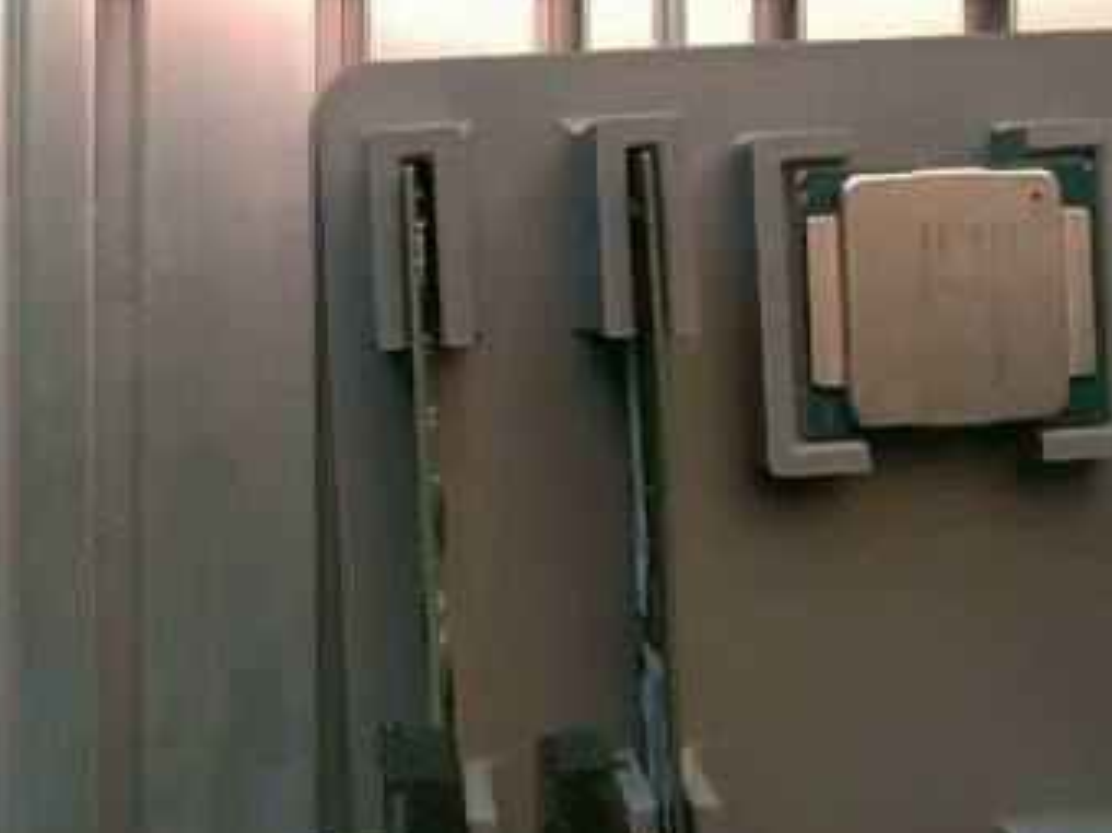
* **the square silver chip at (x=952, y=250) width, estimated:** 3.8 cm.
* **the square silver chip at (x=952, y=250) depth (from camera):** 21.6 cm.
